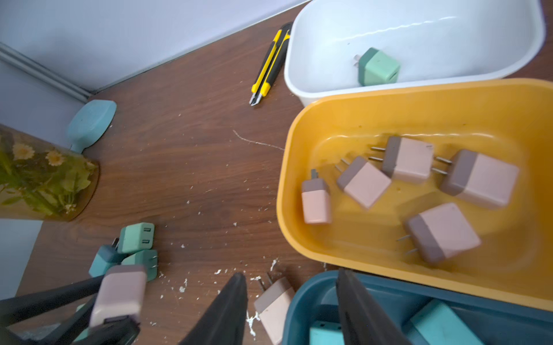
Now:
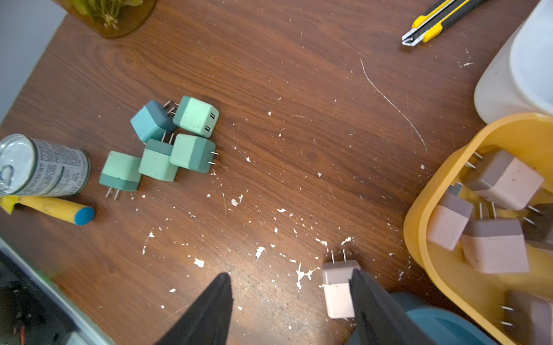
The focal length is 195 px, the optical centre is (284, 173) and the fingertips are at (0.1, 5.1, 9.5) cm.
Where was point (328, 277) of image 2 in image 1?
[259, 306]
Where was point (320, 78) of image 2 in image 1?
[213, 157]
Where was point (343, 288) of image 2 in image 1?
[274, 308]
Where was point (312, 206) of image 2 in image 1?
[239, 253]
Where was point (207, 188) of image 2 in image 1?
[159, 290]
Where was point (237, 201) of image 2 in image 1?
[184, 286]
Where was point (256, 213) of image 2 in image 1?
[200, 287]
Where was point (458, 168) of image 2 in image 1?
[286, 159]
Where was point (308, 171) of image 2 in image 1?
[226, 226]
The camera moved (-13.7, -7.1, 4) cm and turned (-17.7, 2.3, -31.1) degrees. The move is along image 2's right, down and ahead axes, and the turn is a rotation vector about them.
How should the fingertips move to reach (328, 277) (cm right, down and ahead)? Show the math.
Match in image 1: (259, 306)
Lens distortion: small
With the camera's turn undone = (259, 306) rotated by (17.7, -2.3, 31.1) degrees = (212, 206)
Parallax in x = 212 - 328 = -116 px
Pixels from centre = 212 - 284 = -72 px
Depth = (focal length * move right - pixels from centre * move ahead) / parallax = (195 * (-13.7) - (-72) * 4) / (-116) = (-2671.5 - (-288)) / (-116) = -2383.5 / (-116) = 20.5 cm
Right of the camera ≈ 4.7 cm
Down from the camera ≈ 10.3 cm
Offset = (right, down, depth) - fingertips = (4.7, 10.3, 20.5) - (0.1, 5.1, 9.5) = (4.6, 5.2, 11.0) cm
Between the fingers? no
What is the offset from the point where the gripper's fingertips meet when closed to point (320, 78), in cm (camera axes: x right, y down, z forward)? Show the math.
Match in image 1: (213, 157)
Lens distortion: small
With the camera's turn undone = (213, 157) rotated by (17.7, -2.3, 31.1) degrees = (234, 52)
Parallax in x = 234 - 320 = -86 px
Pixels from centre = 234 - 284 = -50 px
Depth = (focal length * move right - pixels from centre * move ahead) / parallax = (195 * (-13.7) - (-50) * 4) / (-86) = (-2671.5 - (-200)) / (-86) = -2471.5 / (-86) = 28.7 cm
Right of the camera ≈ 5.3 cm
Down from the camera ≈ -13.1 cm
Offset = (right, down, depth) - fingertips = (5.3, -13.1, 28.7) - (0.1, 5.1, 9.5) = (5.2, -18.2, 19.2) cm
Between the fingers? no
